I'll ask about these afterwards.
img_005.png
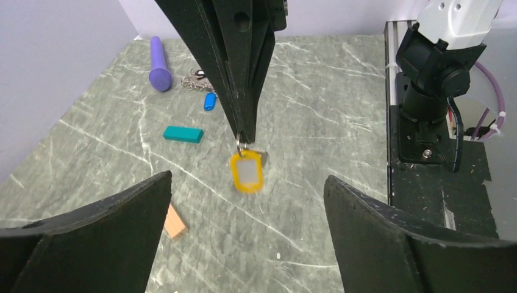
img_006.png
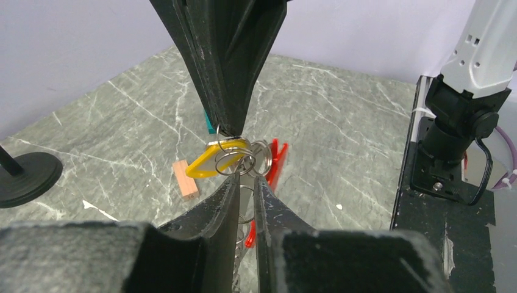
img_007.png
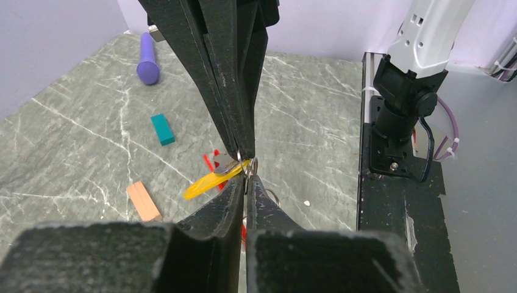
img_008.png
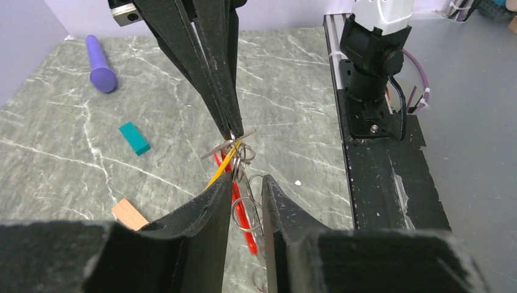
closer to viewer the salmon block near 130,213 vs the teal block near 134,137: The salmon block.
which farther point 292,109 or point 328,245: Point 292,109.
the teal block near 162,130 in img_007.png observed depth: 490 millimeters.
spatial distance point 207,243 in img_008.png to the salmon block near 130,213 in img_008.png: 345 millimeters.
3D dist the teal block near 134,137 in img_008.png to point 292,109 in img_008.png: 289 millimeters.
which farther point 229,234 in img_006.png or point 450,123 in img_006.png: Point 450,123 in img_006.png.
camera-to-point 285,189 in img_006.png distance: 420 millimeters.
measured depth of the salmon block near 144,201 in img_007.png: 389 millimeters.
